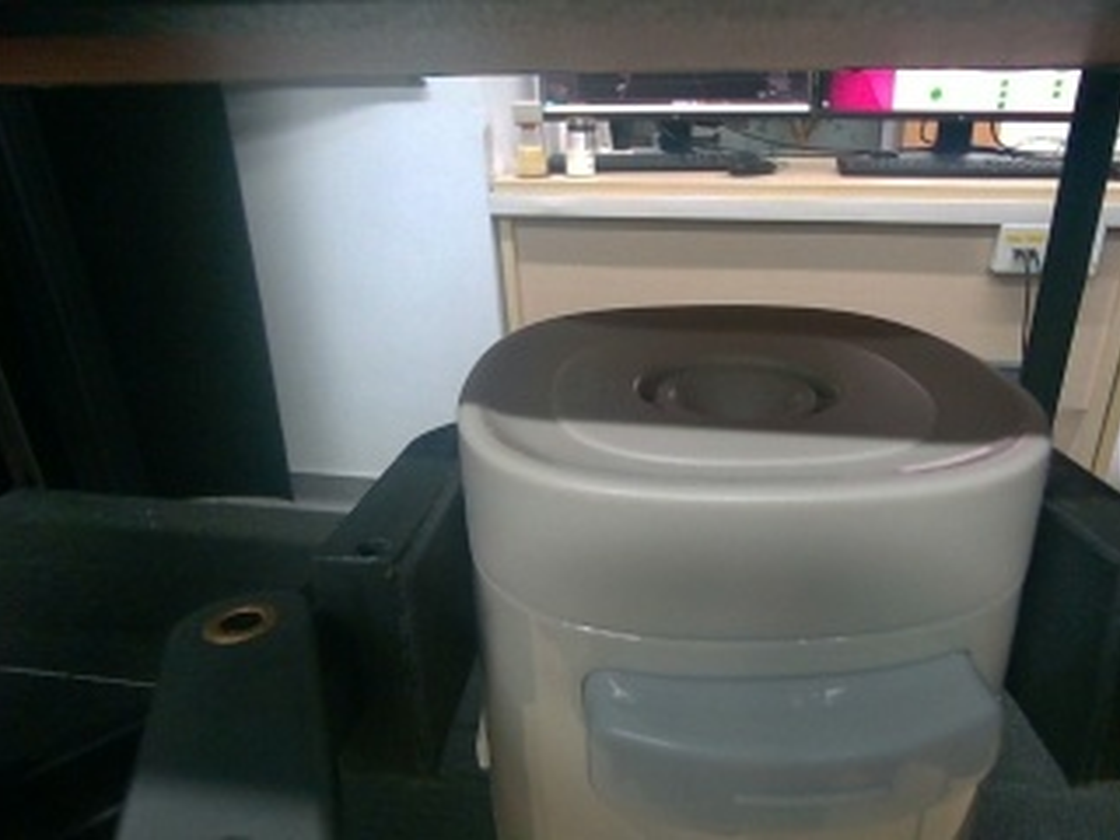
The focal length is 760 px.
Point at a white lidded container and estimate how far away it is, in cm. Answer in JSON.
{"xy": [750, 509], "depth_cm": 5.9}
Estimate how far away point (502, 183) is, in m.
1.46
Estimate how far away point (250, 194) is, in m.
1.51
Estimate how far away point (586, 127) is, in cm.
155.7
